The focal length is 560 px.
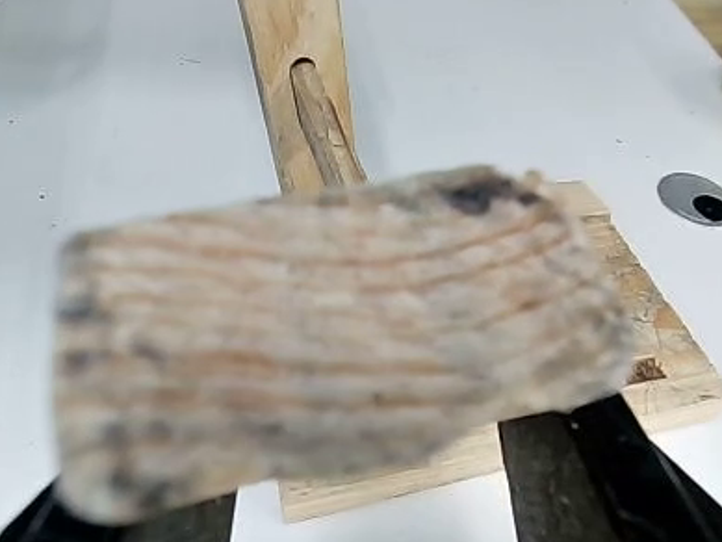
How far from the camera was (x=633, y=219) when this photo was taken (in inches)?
15.49

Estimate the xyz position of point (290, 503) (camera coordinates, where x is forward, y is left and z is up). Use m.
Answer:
(0.227, 0.030, -0.097)

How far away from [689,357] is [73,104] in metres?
0.433

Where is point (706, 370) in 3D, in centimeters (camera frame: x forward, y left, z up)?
(29.3, -18.1, -5.3)

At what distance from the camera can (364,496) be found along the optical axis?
236 mm

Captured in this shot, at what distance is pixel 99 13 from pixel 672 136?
47.7 cm

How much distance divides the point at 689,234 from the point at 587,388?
38.1cm

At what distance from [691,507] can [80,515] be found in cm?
6.4

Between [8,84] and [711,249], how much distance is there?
1.665 ft

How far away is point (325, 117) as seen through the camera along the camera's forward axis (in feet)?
0.642

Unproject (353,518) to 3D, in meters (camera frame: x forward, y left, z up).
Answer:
(0.233, 0.003, -0.107)

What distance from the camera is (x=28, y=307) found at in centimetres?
30.6

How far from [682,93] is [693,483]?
52.7 cm

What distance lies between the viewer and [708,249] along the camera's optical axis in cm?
38.0

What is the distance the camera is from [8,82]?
431mm

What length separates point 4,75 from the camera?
437 mm

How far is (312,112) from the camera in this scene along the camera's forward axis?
198mm

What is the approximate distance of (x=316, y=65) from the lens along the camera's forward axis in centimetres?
20.8
